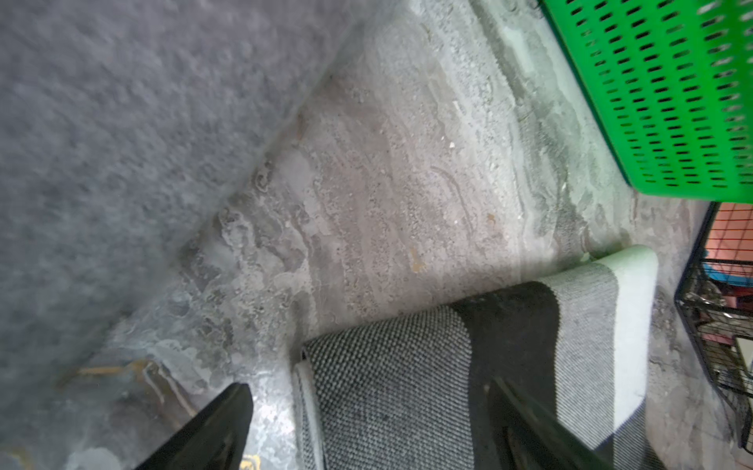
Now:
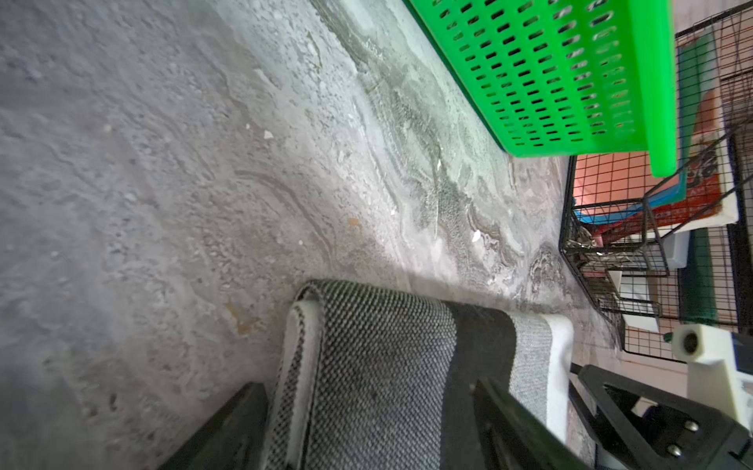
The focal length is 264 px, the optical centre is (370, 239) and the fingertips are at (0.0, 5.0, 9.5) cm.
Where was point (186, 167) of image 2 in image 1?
[408, 159]
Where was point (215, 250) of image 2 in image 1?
[412, 212]
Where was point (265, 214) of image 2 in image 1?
[440, 197]
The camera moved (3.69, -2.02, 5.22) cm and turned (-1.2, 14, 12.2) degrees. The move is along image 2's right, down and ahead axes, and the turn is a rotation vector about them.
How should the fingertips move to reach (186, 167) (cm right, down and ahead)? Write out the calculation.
Same point in image 1: (408, 159)
Lens distortion: small
Without the rotation = (408, 159) rotated by (1.2, -14, -12.2) degrees = (325, 153)
Parallax in x = 325 - 186 = 139 px
Pixels from centre = 325 - 370 = -45 px
Depth = (focal length · move right - pixels from centre · move ahead) / parallax = (264 · 3.69 - (-45) · 5.22) / 139 = (974.16 - (-234.9)) / 139 = 1209.06 / 139 = 8.7 cm
Right of the camera ≈ -6.1 cm
Down from the camera ≈ -2.2 cm
Offset = (right, down, depth) - fingertips = (-6.1, -2.2, 8.7) - (0.0, 5.0, 9.5) = (-6.1, -7.2, -0.8) cm
Between the fingers? no
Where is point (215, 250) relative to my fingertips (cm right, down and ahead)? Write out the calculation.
Same point in image 1: (412, 212)
Lens distortion: small
Without the rotation = (412, 212) rotated by (1.2, -14, -12.2) degrees = (340, 205)
Parallax in x = 340 - 215 = 125 px
Pixels from centre = 340 - 370 = -30 px
Depth = (focal length · move right - pixels from centre · move ahead) / parallax = (264 · 3.69 - (-30) · 5.22) / 125 = (974.16 - (-156.6)) / 125 = 1130.76 / 125 = 9.0 cm
Right of the camera = (x - centre x) · depth / focal length = (215 - 370) · 9.0 / 264 = -5.3 cm
Down from the camera = (y - centre y) · depth / focal length = (250 - 239) · 9.0 / 264 = 0.4 cm
Offset = (right, down, depth) - fingertips = (-5.3, 0.4, 9.0) - (0.0, 5.0, 9.5) = (-5.3, -4.6, -0.5) cm
Between the fingers? no
